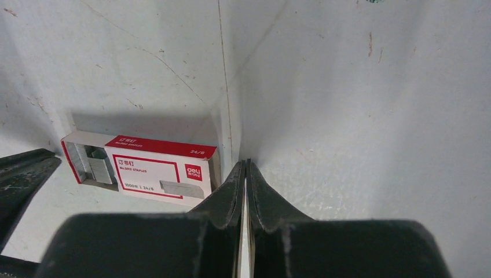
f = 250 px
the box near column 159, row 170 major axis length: 4.0in.
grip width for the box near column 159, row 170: 1.5in.
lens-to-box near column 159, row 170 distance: 5.8in.
